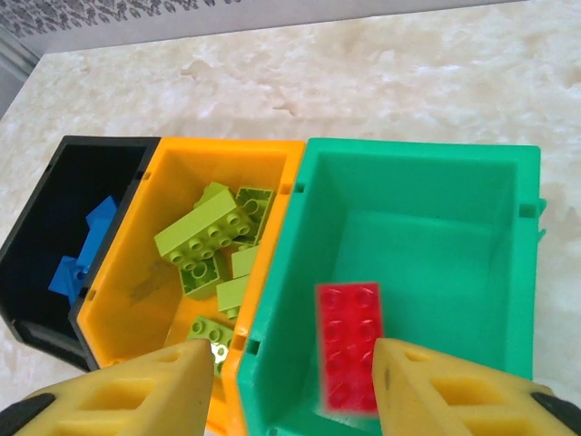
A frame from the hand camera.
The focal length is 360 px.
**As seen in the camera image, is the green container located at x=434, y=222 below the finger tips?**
Nope

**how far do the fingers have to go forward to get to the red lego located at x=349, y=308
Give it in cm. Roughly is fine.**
8cm

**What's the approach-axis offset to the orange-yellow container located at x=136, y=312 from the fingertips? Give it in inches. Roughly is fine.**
5in

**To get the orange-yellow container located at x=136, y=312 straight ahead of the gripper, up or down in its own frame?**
Down

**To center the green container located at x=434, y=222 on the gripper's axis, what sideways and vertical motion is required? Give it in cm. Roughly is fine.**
10cm to the right; 3cm down

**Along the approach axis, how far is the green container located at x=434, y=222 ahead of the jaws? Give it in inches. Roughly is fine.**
6in

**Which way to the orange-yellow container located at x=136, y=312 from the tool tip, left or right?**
Left

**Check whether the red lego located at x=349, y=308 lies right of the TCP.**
Yep

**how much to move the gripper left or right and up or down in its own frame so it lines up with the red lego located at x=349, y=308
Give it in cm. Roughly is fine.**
3cm to the right; 5cm down

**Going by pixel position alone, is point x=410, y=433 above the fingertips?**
Nope

